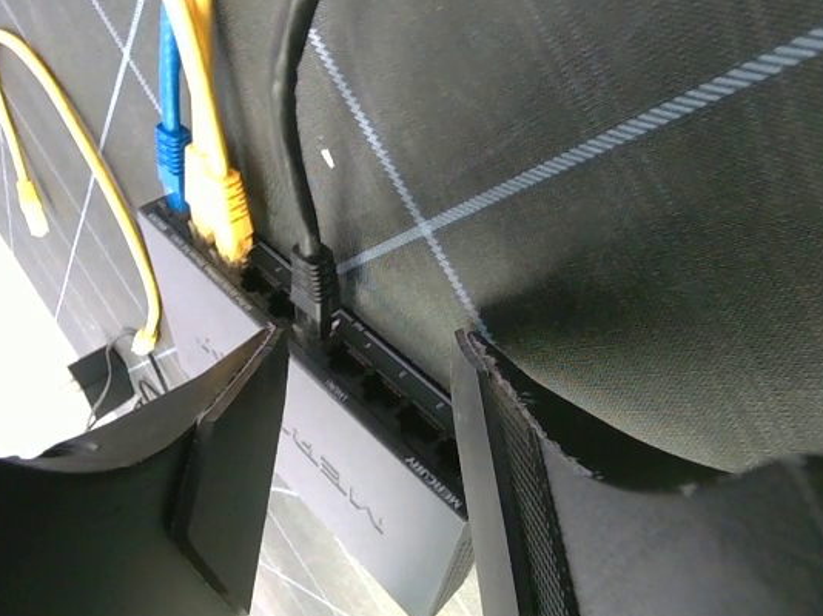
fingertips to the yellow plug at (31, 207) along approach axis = 25 cm
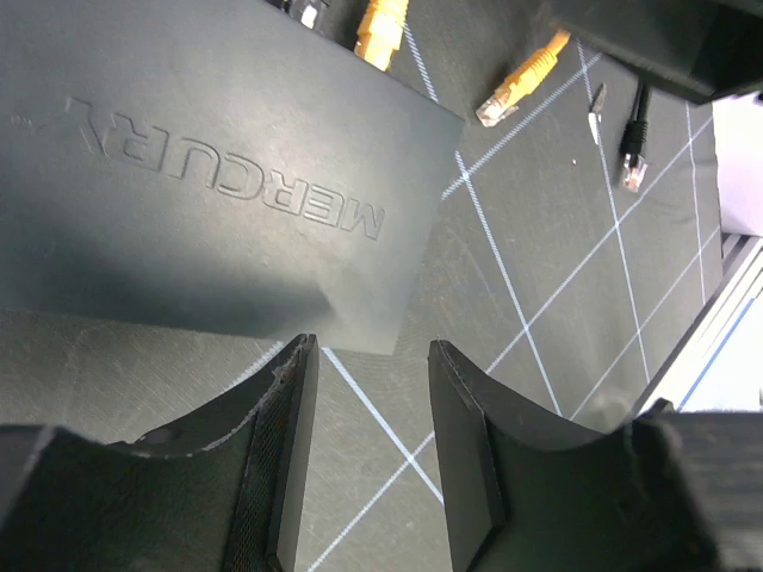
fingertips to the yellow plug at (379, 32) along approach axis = 9 cm
